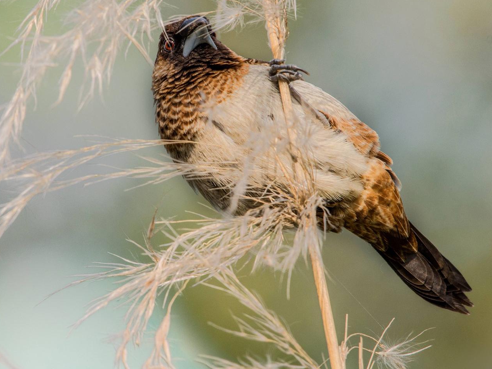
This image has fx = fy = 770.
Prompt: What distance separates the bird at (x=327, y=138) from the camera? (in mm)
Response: The camera is 196 millimeters from the bird at (x=327, y=138).

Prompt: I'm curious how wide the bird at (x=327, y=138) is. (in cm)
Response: My estimate is 3.9 centimeters.

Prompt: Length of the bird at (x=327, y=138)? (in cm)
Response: Around 10.3 centimeters, longest side.

